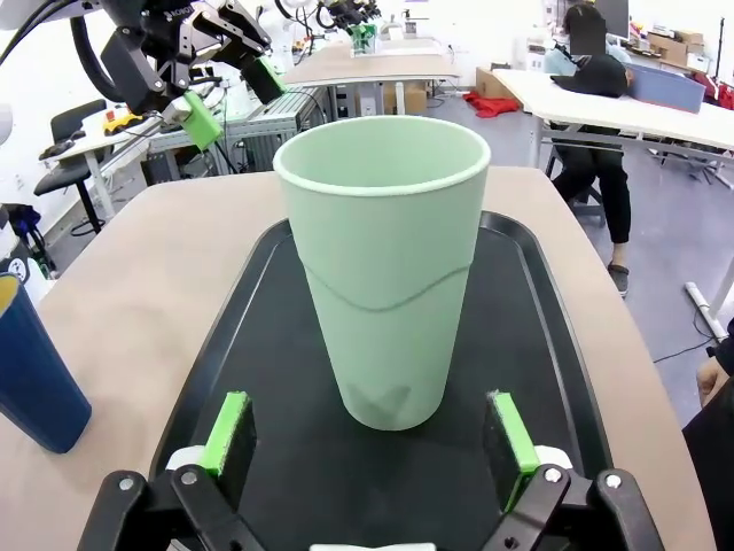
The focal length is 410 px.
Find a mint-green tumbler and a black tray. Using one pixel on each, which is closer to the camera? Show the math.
Mint-green tumbler: at (383, 192), depth ≈ 12.8 cm
Black tray: at (329, 479), depth ≈ 21.2 cm
Compare the depths: 12.8 < 21.2
Closer: mint-green tumbler
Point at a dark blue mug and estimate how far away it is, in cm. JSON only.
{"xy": [41, 398], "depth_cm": 20.2}
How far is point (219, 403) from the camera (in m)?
0.256
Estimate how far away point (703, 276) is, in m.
1.648
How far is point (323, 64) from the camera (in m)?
1.446
